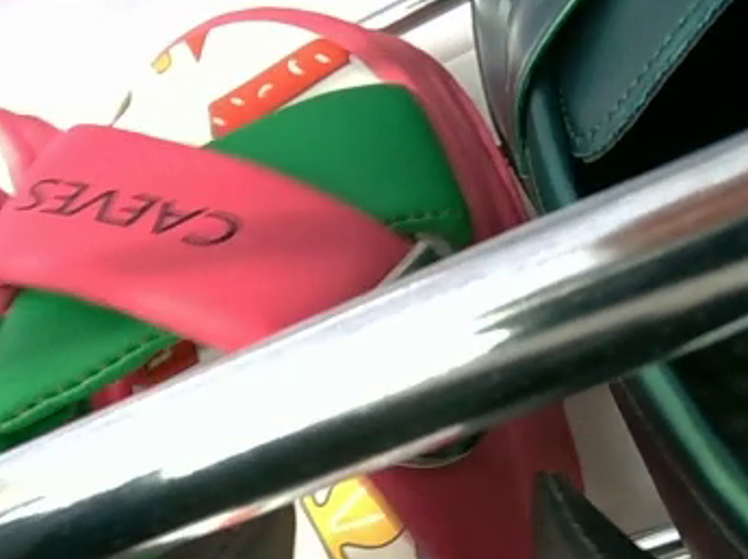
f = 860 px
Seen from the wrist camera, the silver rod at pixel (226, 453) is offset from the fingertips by 0.015m to the left.
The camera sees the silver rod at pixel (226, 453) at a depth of 0.079m.
